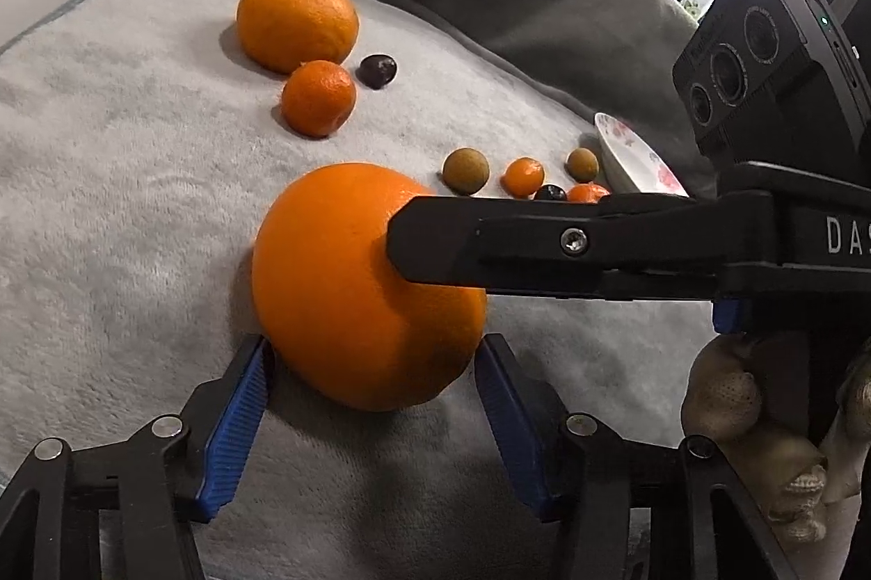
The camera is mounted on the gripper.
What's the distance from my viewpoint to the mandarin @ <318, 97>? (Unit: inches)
7.3 in
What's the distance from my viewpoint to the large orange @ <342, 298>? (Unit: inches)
3.9 in
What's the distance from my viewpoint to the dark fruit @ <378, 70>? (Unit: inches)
10.2 in
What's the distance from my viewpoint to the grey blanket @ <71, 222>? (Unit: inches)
4.6 in
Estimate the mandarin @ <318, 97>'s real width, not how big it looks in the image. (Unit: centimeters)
3.4 cm
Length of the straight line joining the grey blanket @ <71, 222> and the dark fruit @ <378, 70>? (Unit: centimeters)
20.2 cm
